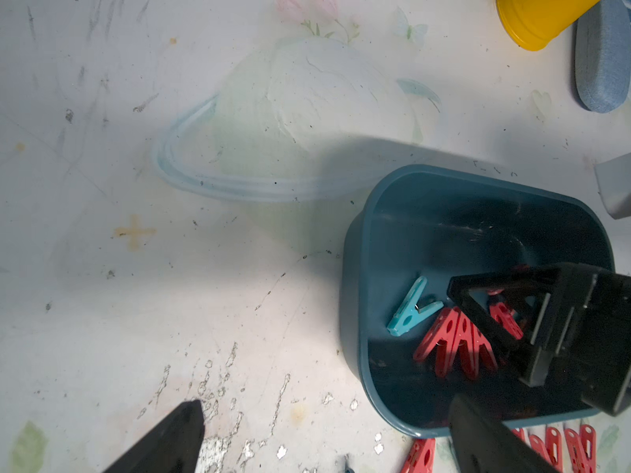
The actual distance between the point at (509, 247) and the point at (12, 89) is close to 424mm.
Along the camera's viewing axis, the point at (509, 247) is 272mm out.
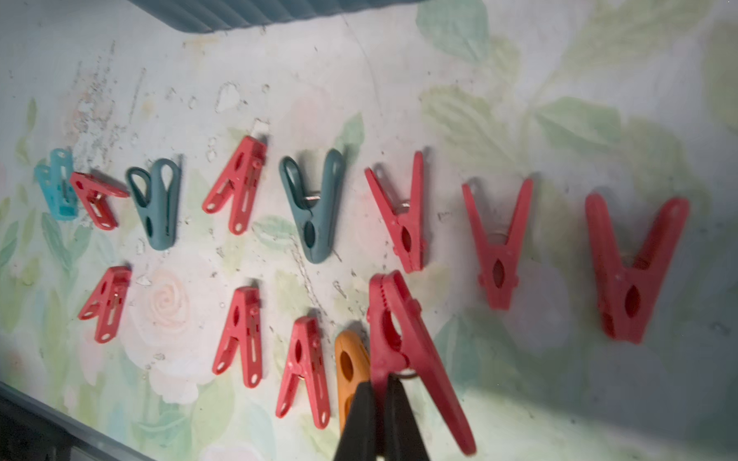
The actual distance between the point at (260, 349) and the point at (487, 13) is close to 215mm.
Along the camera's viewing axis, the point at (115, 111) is 229mm out.
